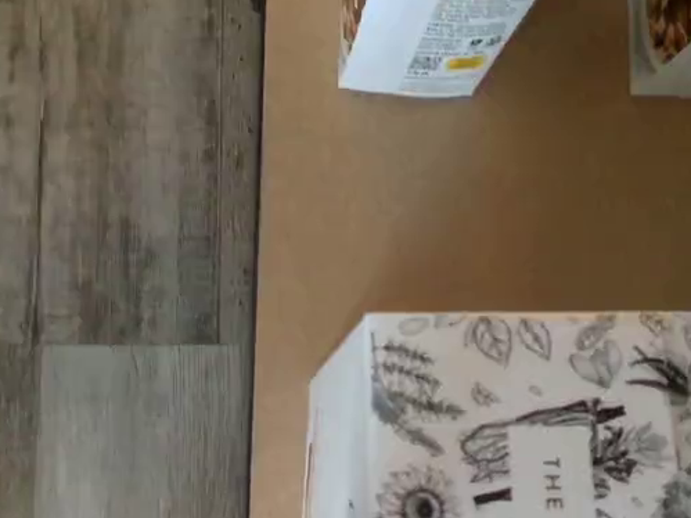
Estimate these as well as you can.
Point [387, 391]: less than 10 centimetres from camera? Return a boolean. false
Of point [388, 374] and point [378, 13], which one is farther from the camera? point [378, 13]
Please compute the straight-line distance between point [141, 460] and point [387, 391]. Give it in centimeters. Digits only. 26.5
